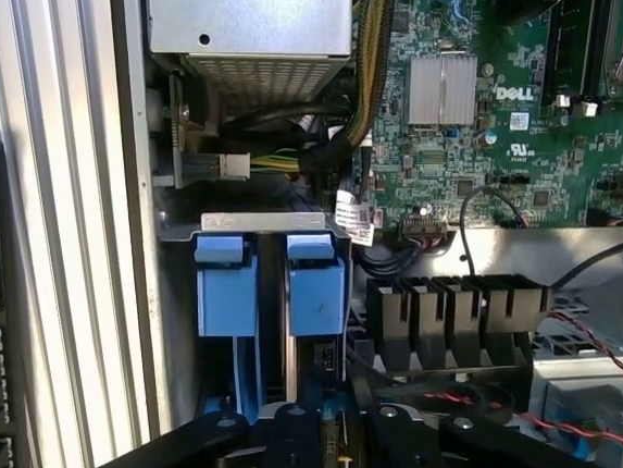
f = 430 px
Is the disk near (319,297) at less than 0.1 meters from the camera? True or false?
false
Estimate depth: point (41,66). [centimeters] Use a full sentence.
Relative to the camera, point (41,66) sits at a depth of 28.2 centimeters.
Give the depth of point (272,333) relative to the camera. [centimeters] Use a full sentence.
Point (272,333) is at a depth of 20.2 centimeters.
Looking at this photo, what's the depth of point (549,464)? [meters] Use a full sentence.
The distance from the camera to point (549,464) is 0.082 meters.
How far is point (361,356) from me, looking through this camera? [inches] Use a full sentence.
From where the picture was taken, point (361,356) is about 9.1 inches away.
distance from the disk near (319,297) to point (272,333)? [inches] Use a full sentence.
As the crow flies, the disk near (319,297) to point (272,333) is 2.0 inches.
